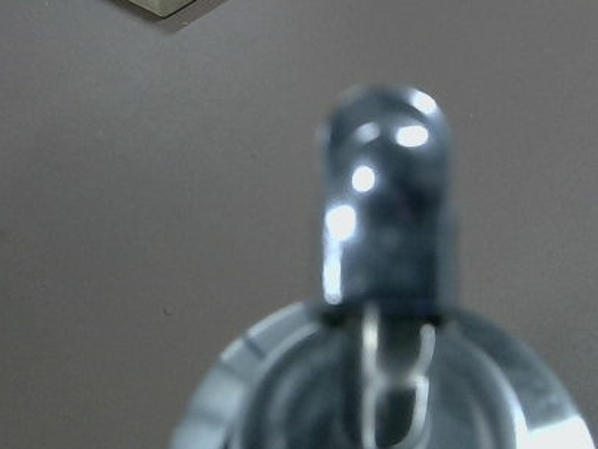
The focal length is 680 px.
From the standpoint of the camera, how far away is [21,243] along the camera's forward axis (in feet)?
1.12

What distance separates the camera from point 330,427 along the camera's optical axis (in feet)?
0.60

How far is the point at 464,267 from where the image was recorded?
0.30m

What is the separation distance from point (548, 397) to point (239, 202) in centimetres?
18.0

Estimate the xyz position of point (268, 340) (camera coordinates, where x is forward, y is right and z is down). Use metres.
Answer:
(0.260, -0.011, 0.043)

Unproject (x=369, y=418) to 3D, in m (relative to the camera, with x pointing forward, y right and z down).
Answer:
(0.180, 0.018, 0.050)

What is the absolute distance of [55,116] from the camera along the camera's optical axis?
407 mm

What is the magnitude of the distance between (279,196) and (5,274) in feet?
0.44

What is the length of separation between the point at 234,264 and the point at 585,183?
169mm

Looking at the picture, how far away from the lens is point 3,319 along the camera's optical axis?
31.3cm

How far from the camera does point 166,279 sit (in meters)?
0.32

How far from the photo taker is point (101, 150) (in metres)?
0.38

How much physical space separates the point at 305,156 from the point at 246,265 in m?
0.07

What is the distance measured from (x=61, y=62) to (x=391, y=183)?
0.27 m

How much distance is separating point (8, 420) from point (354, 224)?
158 mm

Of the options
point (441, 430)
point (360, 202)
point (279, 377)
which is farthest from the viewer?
point (360, 202)

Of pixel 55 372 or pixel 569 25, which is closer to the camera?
pixel 55 372

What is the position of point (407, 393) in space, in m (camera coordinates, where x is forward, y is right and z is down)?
(0.182, 0.029, 0.044)

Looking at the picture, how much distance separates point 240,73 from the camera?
0.41 metres

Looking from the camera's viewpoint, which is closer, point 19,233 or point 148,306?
point 148,306

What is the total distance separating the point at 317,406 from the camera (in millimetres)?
189

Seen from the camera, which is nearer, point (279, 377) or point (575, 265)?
point (279, 377)

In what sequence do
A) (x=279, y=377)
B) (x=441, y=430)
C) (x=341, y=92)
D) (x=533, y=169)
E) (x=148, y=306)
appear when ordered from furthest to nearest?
1. (x=341, y=92)
2. (x=533, y=169)
3. (x=148, y=306)
4. (x=279, y=377)
5. (x=441, y=430)
